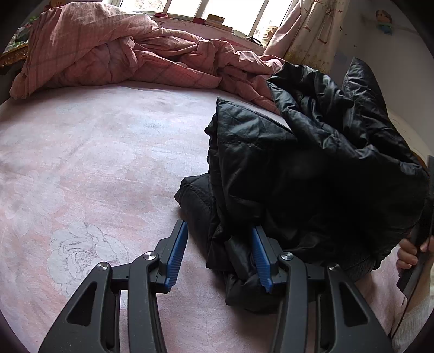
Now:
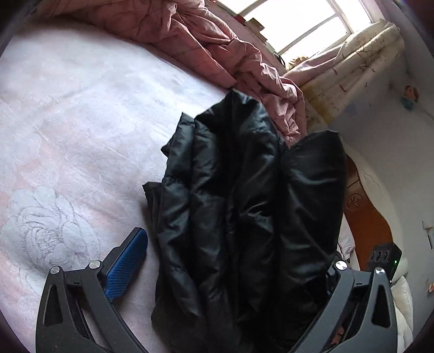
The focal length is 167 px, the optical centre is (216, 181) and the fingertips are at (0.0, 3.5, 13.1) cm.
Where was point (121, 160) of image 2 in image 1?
[131, 184]
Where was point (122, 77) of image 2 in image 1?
[112, 119]
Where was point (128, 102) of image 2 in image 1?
[124, 137]
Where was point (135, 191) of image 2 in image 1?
[150, 204]
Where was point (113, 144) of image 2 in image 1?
[121, 174]
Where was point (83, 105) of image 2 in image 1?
[88, 154]
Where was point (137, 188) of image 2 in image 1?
[151, 201]
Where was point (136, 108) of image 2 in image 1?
[132, 140]
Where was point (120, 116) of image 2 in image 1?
[121, 151]
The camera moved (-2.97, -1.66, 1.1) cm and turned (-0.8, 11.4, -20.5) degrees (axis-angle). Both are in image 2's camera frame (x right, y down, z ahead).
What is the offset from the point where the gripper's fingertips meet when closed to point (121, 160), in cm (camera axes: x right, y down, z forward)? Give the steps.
Match in image 1: (131, 184)
Lens distortion: large, but it has little effect on this depth
Corrected for the turn = (131, 184) rotated by (0.8, -11.4, 20.5) degrees = (90, 142)
Parallax in x = 90 − 121 = -31 px
Pixels from centre = 90 − 216 = -126 px
Depth = (focal length × move right − pixels from centre × move ahead) ÷ parallax = (167 × (-2.97) − (-126) × 1.1) ÷ (-31) = (-495.99 − (-138.6)) ÷ (-31) = -357.39 ÷ (-31) = 11.5 cm
Right of the camera ≈ -7.4 cm
Down from the camera ≈ -1.6 cm
From the fingertips = (right, down, depth) − fingertips = (-7.4, -1.6, 11.5) − (0.0, 3.5, 13.1) = (-7.4, -5.1, -1.6) cm
Between the fingers? no
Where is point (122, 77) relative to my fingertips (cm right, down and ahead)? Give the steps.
Match in image 1: (112, 119)
Lens distortion: too large to triangulate
Depth ≈ 17.8 cm
Right of the camera ≈ -13.5 cm
Down from the camera ≈ -15.0 cm
From the fingertips = (right, down, depth) − fingertips = (-13.5, -15.0, 17.8) − (0.0, 3.5, 13.1) = (-13.5, -18.5, 4.7) cm
Between the fingers? no
